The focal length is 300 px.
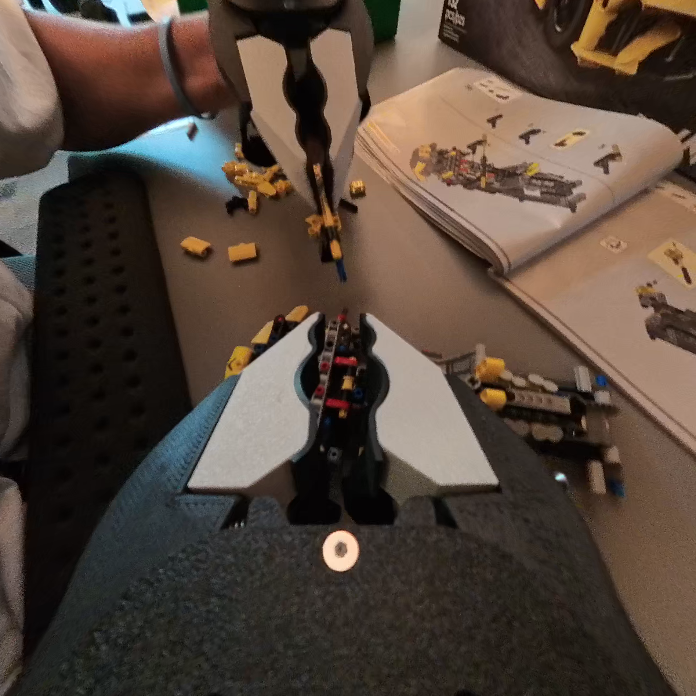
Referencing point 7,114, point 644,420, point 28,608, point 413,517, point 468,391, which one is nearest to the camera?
point 413,517

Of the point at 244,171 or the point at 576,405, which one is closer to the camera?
the point at 576,405

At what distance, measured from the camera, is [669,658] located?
142 millimetres

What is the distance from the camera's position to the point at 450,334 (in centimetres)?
22.1

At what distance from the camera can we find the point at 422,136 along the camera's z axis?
0.319 metres

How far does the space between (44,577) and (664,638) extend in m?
0.316

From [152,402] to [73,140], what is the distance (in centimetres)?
30.7

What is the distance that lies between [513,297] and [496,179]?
0.121 meters

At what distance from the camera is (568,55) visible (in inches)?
11.58

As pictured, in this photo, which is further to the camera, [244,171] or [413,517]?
[244,171]

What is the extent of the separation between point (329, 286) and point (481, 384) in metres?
0.145

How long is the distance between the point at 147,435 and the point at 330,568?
0.607 feet

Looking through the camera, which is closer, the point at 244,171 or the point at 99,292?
the point at 99,292

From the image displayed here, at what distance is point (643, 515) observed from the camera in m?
0.166

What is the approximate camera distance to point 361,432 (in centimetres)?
17.4

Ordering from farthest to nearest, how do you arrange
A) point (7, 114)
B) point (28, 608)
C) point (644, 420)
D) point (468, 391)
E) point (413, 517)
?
1. point (7, 114)
2. point (644, 420)
3. point (28, 608)
4. point (468, 391)
5. point (413, 517)

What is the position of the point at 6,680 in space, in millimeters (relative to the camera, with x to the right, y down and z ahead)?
(-172, 168, 148)

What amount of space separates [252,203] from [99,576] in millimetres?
300

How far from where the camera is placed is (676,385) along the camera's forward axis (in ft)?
0.631

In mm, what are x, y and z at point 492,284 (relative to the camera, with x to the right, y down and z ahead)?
(116, -50, 237)

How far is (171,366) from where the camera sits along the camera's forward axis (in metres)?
0.214

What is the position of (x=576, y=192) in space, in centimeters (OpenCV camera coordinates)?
(18.4, -12.5, 23.9)

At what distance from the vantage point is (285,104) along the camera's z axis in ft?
0.525
